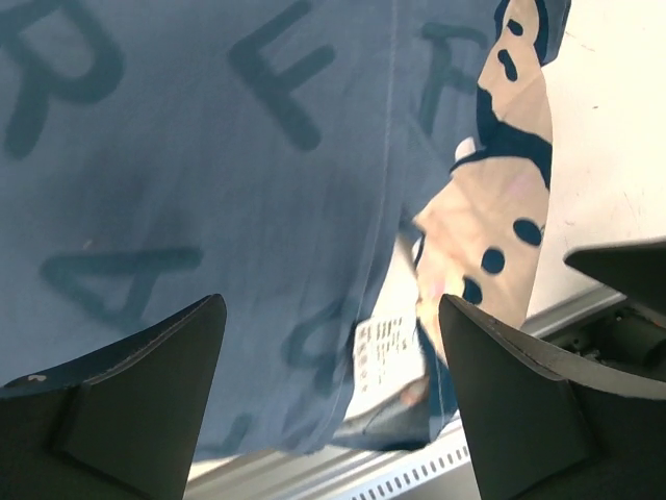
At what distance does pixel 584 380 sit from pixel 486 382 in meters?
0.035

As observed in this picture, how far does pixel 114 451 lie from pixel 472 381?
90 mm

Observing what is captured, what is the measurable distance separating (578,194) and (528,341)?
0.380 m

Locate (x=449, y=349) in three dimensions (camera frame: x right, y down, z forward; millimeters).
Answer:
(41, 31, 140)

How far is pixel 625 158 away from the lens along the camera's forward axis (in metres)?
0.403

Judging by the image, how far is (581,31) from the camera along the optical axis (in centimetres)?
36.2

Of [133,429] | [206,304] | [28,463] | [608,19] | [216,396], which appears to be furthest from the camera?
[608,19]

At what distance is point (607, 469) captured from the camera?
61 millimetres

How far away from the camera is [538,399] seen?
7.8 cm

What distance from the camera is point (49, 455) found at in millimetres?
62

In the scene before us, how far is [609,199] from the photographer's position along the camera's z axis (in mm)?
414

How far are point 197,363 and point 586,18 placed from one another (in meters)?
0.435

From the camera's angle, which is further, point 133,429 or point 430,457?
point 430,457

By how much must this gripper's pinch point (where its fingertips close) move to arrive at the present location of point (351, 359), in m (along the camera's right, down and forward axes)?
(0.013, 0.039, 0.080)

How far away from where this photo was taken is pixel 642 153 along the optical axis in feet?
1.328

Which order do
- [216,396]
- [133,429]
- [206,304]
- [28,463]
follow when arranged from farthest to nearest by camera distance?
[216,396] > [206,304] > [133,429] > [28,463]

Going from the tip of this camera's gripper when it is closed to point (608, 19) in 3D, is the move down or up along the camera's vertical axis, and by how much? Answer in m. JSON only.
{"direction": "up", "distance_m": 0.233}

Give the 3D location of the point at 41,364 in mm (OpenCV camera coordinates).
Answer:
(-136, 50, 193)

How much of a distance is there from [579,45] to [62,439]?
1.513ft

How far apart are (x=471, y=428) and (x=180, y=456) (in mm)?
81

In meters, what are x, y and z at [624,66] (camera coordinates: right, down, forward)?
(0.278, -0.181, 0.376)

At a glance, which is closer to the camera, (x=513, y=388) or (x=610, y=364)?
(x=513, y=388)

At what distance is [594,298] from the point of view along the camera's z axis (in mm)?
436

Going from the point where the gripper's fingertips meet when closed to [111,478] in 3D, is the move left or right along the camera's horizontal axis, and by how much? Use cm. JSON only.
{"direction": "left", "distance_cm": 4.0}

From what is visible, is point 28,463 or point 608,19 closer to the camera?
point 28,463

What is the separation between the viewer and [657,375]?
38.7cm

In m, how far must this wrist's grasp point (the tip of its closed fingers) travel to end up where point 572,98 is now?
0.367
